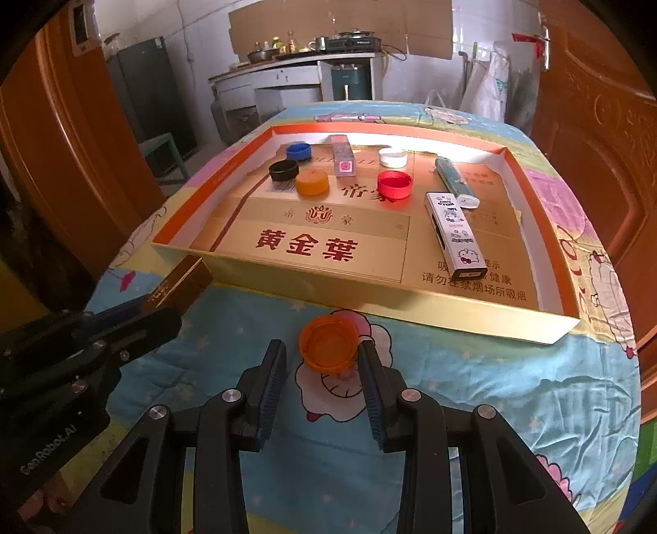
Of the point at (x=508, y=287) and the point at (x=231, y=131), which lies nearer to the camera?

the point at (x=508, y=287)

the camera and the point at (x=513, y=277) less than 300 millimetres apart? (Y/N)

Y

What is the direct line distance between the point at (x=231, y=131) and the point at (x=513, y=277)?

2179 millimetres

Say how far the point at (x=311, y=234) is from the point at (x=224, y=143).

2597 millimetres

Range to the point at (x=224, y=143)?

2160 millimetres

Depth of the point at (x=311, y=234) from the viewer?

186 millimetres

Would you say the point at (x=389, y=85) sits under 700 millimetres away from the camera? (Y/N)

N

